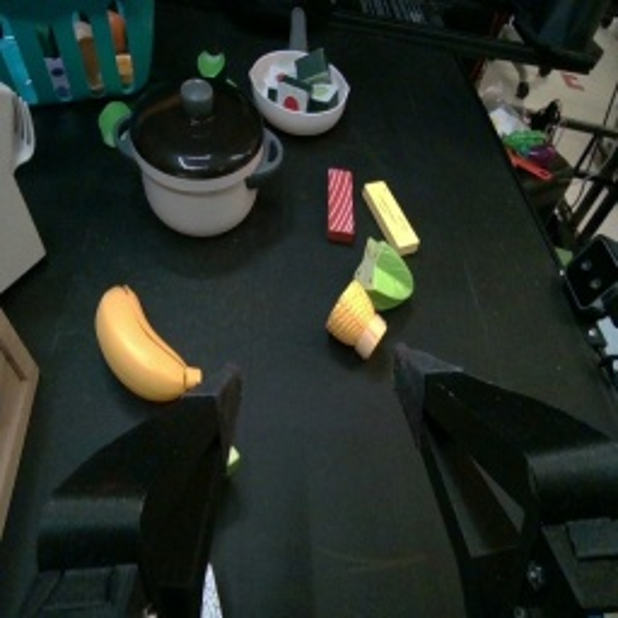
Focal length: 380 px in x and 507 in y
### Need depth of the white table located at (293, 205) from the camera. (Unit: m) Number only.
Not in this picture

### What distance is there between the point at (418, 266) and the point at (295, 375), in m? Number only.
0.156

### For this image, is the point at (15, 76) less than 0.2m away from the camera?
No

